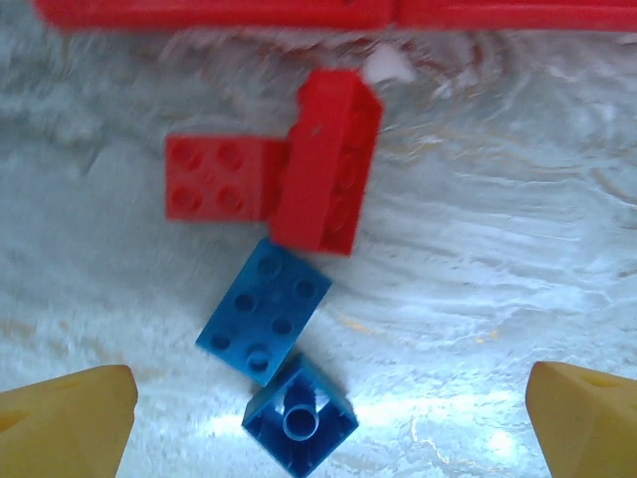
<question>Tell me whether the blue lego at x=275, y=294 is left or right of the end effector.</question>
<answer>left</answer>
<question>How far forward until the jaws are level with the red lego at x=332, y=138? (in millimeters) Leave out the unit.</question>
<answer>67</answer>
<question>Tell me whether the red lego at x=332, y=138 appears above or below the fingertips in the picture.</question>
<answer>above</answer>
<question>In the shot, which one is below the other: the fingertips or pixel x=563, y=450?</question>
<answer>pixel x=563, y=450</answer>
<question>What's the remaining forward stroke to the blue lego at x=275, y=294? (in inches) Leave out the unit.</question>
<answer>2.2</answer>
